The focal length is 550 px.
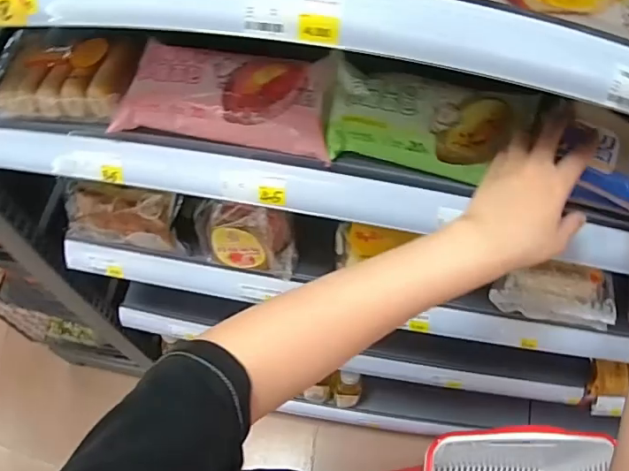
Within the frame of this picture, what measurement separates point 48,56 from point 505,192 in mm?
462

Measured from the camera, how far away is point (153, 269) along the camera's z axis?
729mm

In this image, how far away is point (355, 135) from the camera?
1.492 feet

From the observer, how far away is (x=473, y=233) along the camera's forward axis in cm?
34.0

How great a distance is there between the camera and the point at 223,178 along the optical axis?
1.622ft

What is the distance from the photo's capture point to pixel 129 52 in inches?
18.87

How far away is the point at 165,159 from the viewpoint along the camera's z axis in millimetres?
491

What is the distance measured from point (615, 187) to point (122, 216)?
57.8 cm

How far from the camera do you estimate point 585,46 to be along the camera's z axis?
0.288 m

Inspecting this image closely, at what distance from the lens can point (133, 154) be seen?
0.493 metres

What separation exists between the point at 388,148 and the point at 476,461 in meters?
0.641

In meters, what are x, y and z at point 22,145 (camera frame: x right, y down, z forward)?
(-0.306, -0.096, 0.506)

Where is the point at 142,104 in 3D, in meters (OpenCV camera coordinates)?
(-0.155, -0.117, 0.460)

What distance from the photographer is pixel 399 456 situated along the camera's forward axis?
4.337ft

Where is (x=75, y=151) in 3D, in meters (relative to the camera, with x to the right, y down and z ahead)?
(-0.238, -0.084, 0.499)
